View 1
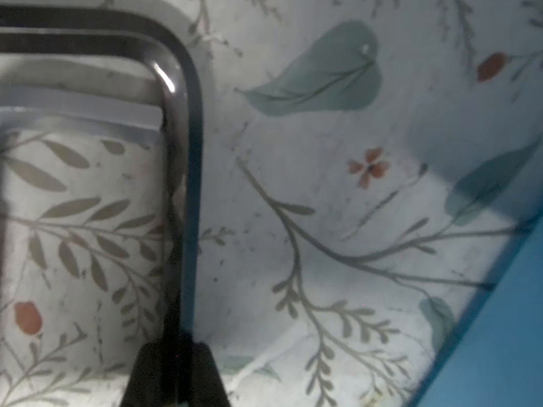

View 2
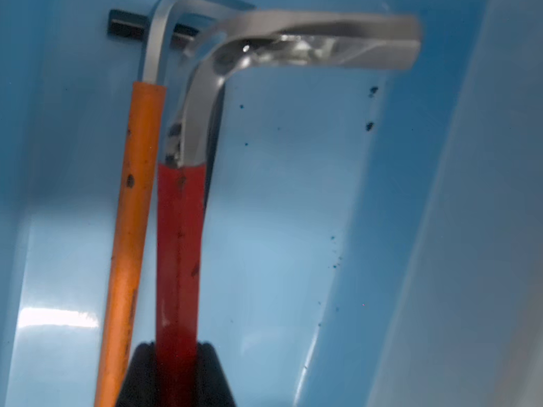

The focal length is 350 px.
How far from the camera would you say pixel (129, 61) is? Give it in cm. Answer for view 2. 11.1 centimetres
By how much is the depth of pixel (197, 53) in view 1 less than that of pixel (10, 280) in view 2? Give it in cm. 3.8 centimetres
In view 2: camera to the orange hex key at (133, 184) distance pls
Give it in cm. 11.3 centimetres
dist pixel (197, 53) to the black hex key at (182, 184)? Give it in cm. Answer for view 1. 2.7 centimetres
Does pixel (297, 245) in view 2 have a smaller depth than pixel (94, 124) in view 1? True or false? false
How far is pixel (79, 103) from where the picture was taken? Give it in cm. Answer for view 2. 10.7 centimetres
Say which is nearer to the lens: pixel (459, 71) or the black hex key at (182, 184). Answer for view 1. the black hex key at (182, 184)
